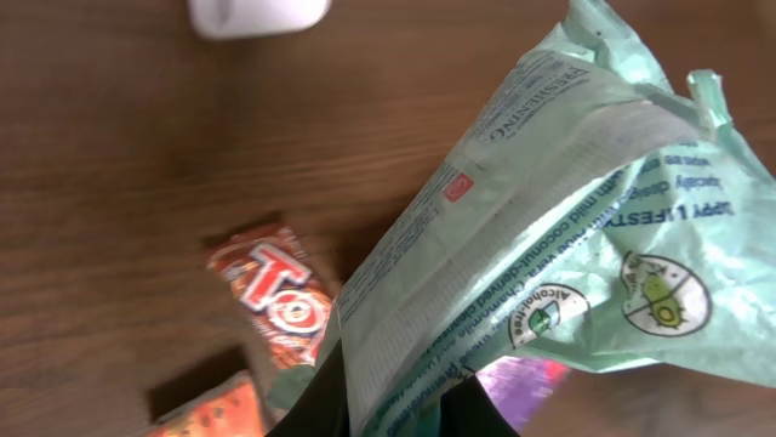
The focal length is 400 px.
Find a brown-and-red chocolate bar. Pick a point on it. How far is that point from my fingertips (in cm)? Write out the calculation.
Where the fingertips would meet: at (386, 358), depth ≈ 9.5 cm
Brown-and-red chocolate bar: at (260, 260), depth ≈ 21.6 cm
Forward = object depth − fingertip depth = 21.6 − 9.5 = 12.1 cm
Right of the fingertips ≈ -7.1 cm
Down from the fingertips ≈ -1.1 cm
Straight-line distance = √(forward² + right² + down²) = √(12.1² + (-7.1)² + (-1.1)²) = 14.1 cm
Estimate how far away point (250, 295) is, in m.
0.212
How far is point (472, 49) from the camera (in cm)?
34.4
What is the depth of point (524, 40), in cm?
37.2
